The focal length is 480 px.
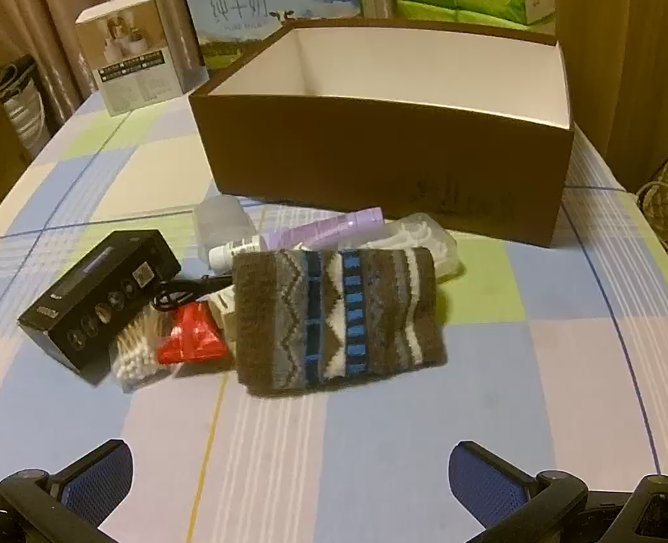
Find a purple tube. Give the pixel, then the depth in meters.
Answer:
(325,226), 0.416 meters

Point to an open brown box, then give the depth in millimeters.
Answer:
[376,158], 407 millimeters

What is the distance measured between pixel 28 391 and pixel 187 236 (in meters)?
0.22

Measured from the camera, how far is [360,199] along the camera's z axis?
0.45 metres

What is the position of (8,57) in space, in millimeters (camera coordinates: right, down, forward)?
(-1245, -900, 1468)

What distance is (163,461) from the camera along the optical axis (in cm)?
29.1

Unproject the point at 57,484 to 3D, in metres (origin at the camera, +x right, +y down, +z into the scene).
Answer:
(-0.057, 0.043, 0.081)

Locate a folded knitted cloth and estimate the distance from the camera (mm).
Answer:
(337,321), 323 mm

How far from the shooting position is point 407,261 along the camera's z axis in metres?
0.34

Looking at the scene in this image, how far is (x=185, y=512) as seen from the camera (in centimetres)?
26.3

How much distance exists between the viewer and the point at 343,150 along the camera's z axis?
0.41 m

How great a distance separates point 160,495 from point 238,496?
53mm

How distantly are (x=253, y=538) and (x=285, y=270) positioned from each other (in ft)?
0.55

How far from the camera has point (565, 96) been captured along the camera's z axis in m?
0.38

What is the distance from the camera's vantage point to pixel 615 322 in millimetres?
333

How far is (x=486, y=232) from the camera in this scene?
415 millimetres

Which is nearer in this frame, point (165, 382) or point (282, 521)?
point (282, 521)

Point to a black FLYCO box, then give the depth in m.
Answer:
(101, 302), 0.342 m

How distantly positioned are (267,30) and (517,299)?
566 mm

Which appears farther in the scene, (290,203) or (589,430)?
(290,203)

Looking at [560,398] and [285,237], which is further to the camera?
[285,237]

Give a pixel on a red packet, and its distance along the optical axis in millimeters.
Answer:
(192, 337), 333 millimeters
